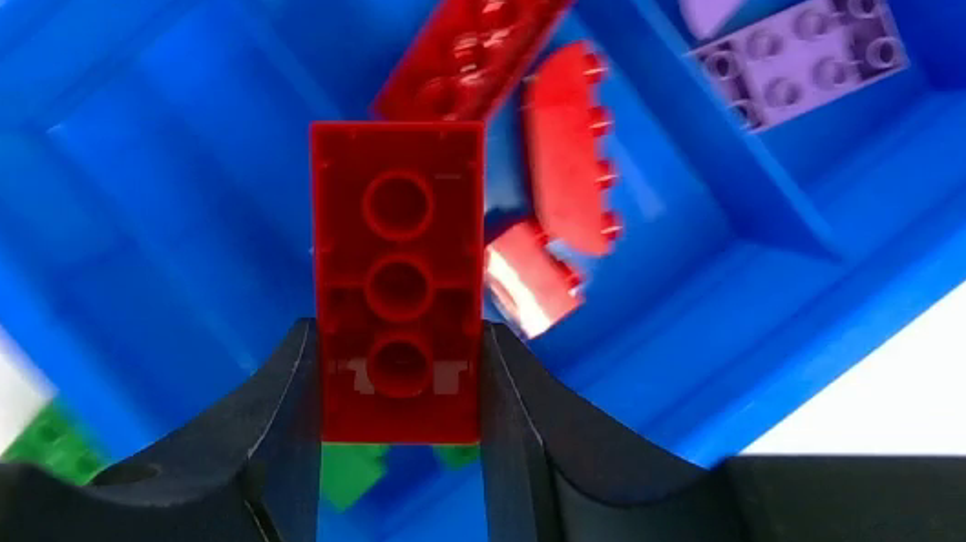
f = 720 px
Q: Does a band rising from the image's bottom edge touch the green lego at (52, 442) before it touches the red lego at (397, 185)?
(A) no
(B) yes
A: (B)
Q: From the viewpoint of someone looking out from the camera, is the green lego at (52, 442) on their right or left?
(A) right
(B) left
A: (B)
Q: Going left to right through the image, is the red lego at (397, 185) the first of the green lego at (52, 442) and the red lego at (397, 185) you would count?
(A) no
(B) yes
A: (A)
